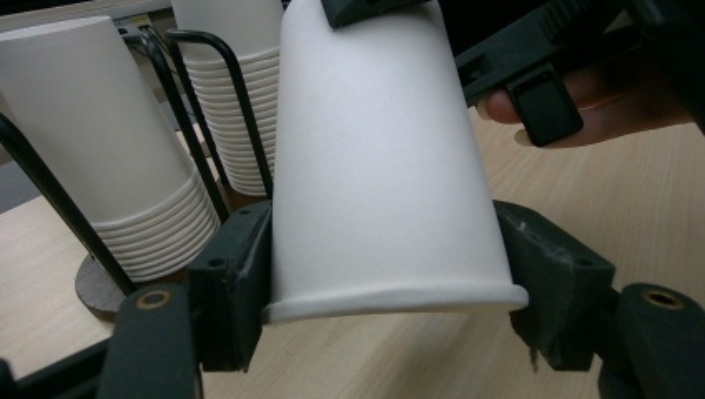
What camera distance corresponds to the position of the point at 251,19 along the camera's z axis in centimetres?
20.9

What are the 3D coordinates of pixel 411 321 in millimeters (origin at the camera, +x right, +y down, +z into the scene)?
(30, 62, 182)

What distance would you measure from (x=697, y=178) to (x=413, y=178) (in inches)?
11.38

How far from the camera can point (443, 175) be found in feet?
0.228

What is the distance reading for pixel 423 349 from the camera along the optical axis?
0.169 metres

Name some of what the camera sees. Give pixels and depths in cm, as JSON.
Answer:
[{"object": "cup", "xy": [383, 167], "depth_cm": 6.8}]

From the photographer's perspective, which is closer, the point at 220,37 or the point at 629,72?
the point at 629,72

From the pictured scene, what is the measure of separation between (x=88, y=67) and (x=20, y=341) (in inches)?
6.31

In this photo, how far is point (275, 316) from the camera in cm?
6.9

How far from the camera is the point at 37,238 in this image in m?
0.284

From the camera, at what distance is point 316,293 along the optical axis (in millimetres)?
67

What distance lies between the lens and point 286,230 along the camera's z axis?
7.7 cm

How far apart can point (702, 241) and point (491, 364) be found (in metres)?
0.150

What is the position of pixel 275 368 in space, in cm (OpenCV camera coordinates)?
(-3.7, 8.0, 17.0)

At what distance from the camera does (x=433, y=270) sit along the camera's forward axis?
0.061 metres

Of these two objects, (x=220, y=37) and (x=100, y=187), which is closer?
(x=100, y=187)

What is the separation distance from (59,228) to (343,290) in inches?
12.99

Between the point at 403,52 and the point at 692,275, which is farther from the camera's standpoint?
the point at 692,275
